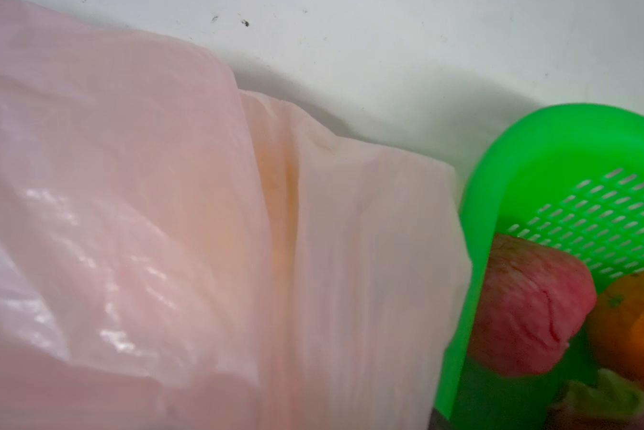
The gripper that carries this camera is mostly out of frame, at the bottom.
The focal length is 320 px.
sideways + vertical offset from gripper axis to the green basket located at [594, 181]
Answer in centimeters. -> Right 14.9 cm; up 4.0 cm
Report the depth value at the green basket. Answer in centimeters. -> 16.4 cm
